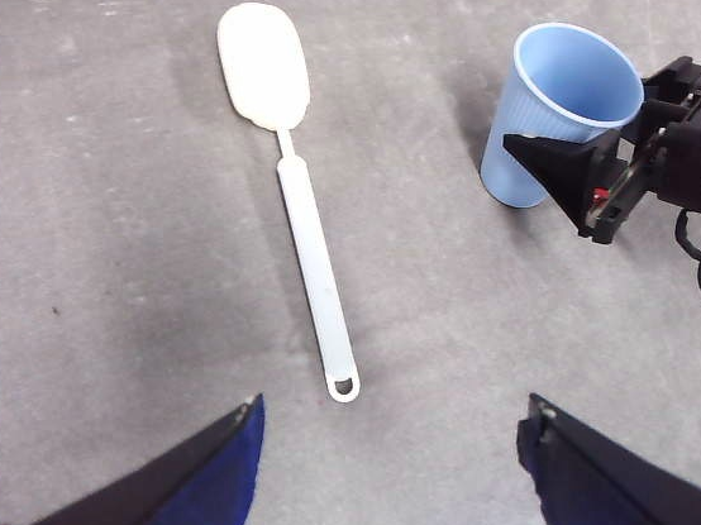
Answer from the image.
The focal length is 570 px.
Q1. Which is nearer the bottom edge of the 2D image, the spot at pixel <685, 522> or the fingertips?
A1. The spot at pixel <685, 522>

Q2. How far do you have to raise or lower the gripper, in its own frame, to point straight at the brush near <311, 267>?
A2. 0.037 m down

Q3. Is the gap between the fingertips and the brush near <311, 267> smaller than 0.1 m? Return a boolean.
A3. False

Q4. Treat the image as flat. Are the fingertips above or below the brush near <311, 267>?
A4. Below

